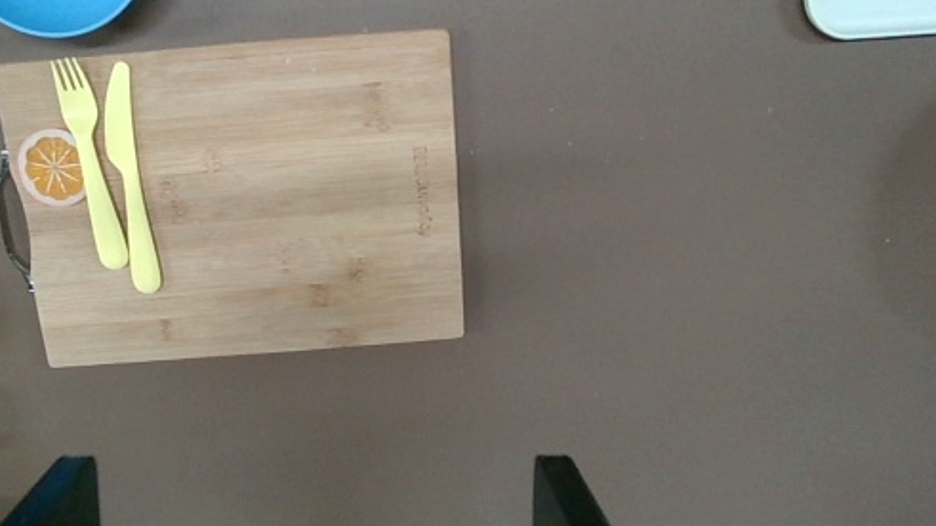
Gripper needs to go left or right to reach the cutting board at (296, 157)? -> left
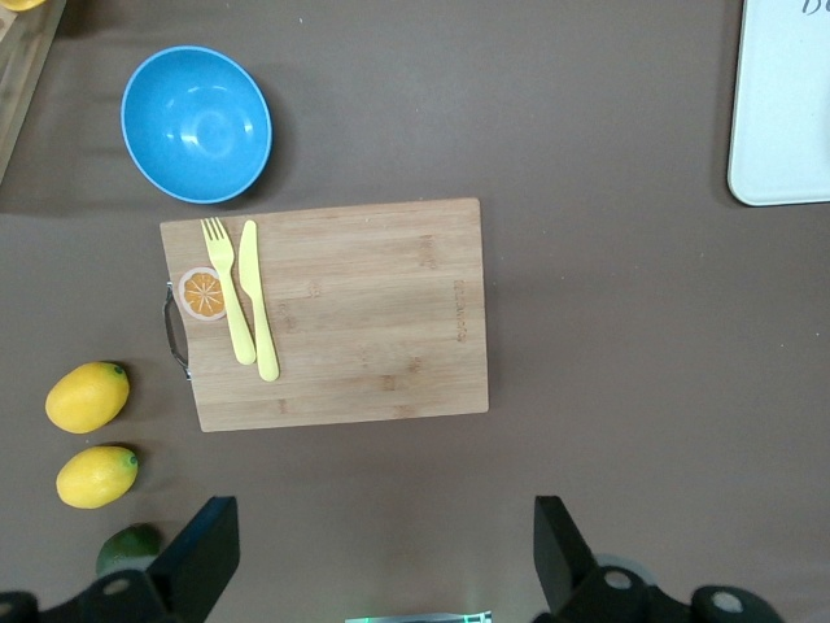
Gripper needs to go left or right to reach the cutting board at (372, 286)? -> left
